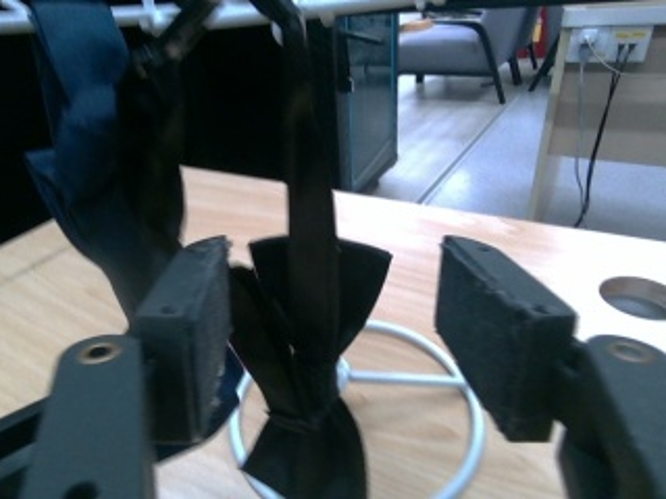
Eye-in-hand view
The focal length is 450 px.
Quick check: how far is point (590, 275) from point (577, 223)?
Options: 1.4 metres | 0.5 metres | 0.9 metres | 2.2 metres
1.4 metres
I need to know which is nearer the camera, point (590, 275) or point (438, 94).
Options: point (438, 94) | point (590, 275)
point (590, 275)
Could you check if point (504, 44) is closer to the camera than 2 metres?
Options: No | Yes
No
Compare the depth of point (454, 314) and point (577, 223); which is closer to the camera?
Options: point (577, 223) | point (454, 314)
point (454, 314)
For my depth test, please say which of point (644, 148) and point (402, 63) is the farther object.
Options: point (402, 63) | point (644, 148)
point (402, 63)
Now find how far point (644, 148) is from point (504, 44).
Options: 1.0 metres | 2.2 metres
2.2 metres
